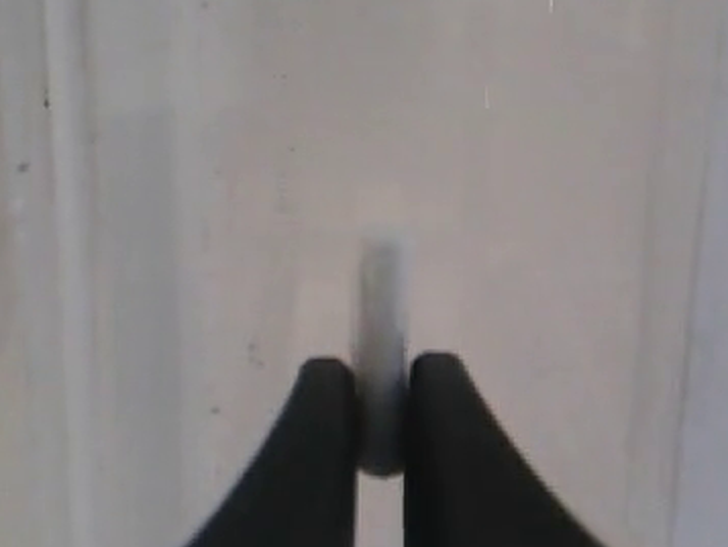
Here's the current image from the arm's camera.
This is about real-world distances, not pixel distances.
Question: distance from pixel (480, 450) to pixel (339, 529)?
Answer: 16 millimeters

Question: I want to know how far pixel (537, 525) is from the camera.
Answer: 83 millimeters

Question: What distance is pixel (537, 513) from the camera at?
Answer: 85 millimeters

